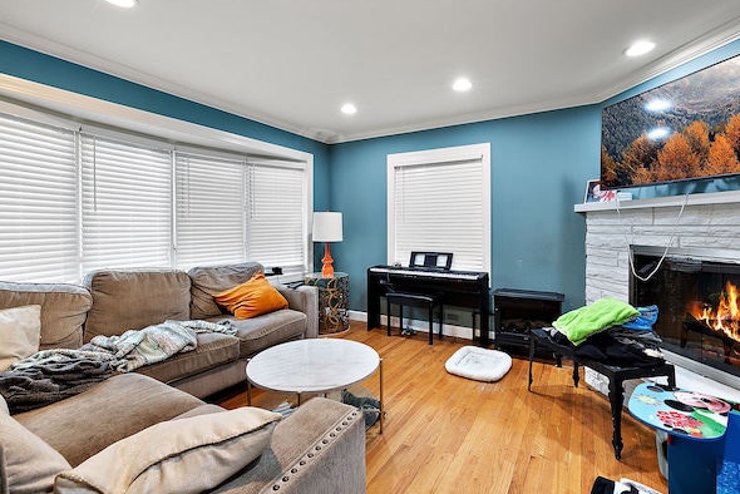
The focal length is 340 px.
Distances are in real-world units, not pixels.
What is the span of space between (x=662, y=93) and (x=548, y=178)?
1.24 metres

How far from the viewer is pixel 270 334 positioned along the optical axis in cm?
274

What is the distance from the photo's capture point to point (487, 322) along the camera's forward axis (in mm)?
3532

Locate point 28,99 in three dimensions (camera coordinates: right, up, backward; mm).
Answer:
(-2317, 1004, -2396)

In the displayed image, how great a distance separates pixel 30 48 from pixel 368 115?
2.69 m

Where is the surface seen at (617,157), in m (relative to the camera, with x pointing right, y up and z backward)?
(1.88, 0.68, -2.53)

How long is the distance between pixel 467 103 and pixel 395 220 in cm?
159

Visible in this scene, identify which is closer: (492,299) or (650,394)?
(650,394)

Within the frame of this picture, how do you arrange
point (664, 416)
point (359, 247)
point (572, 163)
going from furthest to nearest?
1. point (359, 247)
2. point (572, 163)
3. point (664, 416)

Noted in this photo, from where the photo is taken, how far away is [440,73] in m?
2.76

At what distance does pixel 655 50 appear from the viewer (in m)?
2.34

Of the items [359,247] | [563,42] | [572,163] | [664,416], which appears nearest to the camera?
[664,416]

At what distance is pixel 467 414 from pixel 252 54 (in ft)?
9.68

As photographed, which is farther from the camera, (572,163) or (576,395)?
(572,163)

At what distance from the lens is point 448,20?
80.5 inches

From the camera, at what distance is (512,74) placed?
2758 millimetres

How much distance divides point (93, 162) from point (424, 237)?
3.25 meters

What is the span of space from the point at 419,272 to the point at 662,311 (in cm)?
210

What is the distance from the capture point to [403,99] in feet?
10.9

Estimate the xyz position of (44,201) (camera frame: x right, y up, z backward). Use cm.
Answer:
(-239, 34, -260)

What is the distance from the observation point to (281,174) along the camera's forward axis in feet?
14.0

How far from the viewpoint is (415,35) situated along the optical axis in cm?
221
